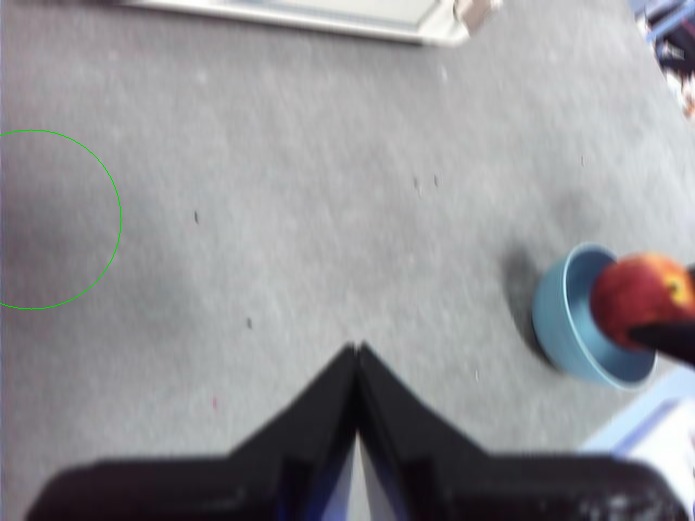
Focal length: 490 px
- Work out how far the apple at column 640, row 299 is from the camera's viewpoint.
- about 37.3 cm
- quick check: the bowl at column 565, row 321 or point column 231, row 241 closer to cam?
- point column 231, row 241
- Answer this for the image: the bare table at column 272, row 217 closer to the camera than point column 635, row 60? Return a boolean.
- true
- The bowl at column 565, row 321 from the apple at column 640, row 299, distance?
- about 5.7 cm
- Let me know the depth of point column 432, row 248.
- about 40.7 cm
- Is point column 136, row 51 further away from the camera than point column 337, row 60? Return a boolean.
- false
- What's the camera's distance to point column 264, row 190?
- about 33.9 cm
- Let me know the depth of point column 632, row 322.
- about 37.6 cm
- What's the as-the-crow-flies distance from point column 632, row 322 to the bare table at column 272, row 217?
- about 28.1 cm
